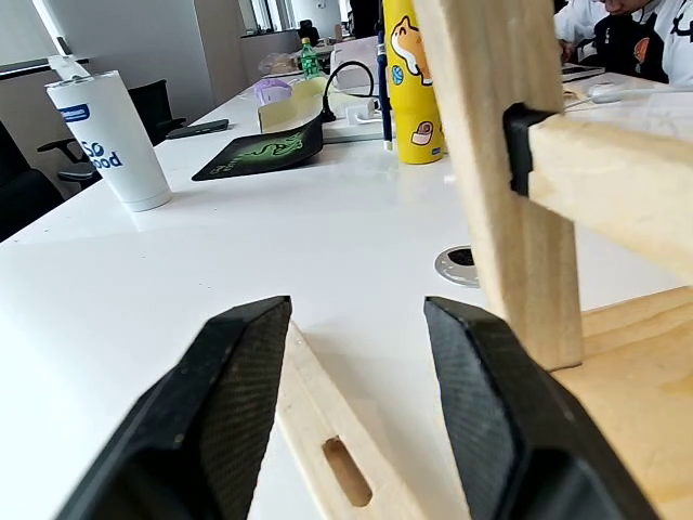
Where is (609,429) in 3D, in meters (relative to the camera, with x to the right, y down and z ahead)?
(0.104, 0.059, 0.134)

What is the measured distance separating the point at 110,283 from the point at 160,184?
0.214 metres

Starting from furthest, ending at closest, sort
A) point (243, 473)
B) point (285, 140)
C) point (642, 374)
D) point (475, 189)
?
point (285, 140) > point (642, 374) > point (475, 189) > point (243, 473)

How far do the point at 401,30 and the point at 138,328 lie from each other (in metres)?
0.423

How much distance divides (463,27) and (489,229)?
0.065m

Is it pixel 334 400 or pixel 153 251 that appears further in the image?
pixel 153 251

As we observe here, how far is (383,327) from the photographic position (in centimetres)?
22.8

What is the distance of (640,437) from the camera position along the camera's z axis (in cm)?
13.0

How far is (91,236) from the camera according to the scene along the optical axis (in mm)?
423

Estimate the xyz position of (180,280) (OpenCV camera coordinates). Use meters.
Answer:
(-0.165, -0.004, 0.313)

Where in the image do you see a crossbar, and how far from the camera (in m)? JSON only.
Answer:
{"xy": [618, 180], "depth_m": 0.078}

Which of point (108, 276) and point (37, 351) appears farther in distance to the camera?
point (108, 276)

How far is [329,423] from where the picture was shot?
0.157 m

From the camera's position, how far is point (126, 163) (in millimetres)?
432

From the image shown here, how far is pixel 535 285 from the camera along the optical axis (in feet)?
0.455

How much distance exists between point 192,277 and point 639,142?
32.4cm

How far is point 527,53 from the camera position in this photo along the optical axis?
0.338 feet

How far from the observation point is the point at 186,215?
17.36 inches
